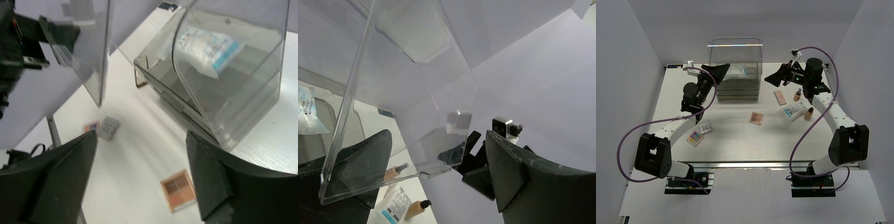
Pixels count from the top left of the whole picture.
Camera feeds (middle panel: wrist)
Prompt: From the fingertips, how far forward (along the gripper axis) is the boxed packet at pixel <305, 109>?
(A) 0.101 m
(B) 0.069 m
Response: A

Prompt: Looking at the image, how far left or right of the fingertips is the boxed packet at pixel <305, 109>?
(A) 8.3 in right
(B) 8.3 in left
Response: B

